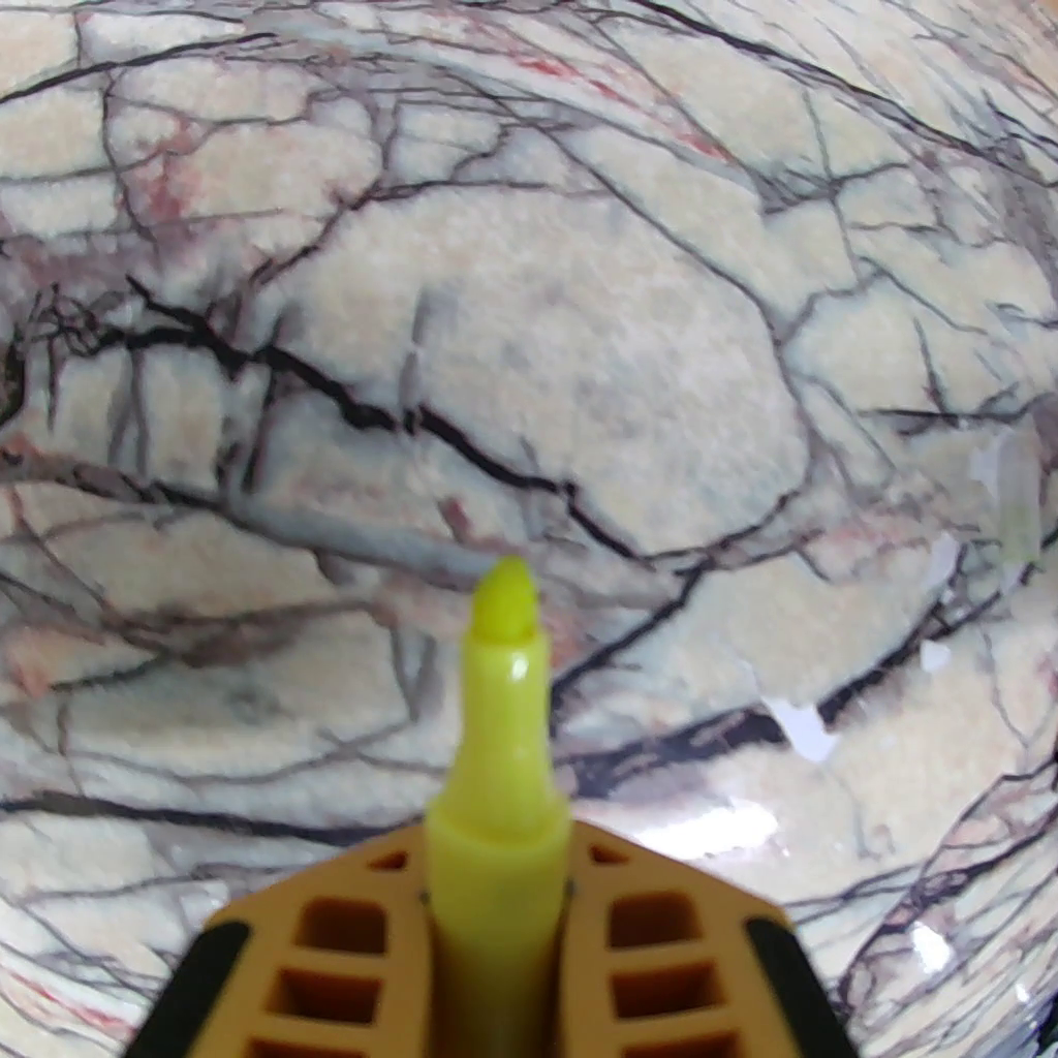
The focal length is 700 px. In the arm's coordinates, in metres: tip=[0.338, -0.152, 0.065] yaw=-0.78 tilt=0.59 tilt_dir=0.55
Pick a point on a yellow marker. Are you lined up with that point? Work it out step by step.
Yellow marker: at (501, 723)
Going straight down, the gripper lands at: (458, 826)
Error right in the picture ≈ -0.002 m
Error up in the picture ≈ 0.023 m
Picture right, in the arm's axes = (cos(yaw), sin(yaw)) = (cos(-0.78), sin(-0.78)) = (0.711, -0.703)
Picture up, in the arm's axes = (-sin(yaw), cos(yaw)) = (0.703, 0.711)
Move = error right × picture right + error up × picture up = -0.002 × (0.711, -0.703) + 0.023 × (0.703, 0.711) = (0.015, 0.018) m
Target = tip + move = (0.338, -0.152) + (0.015, 0.018) = (0.353, -0.134) m
Length of the move = √(0.015² + 0.018²) = 0.023 m
Lined up (within 0.02 m)? 0.023 ≥ 0.02, so no
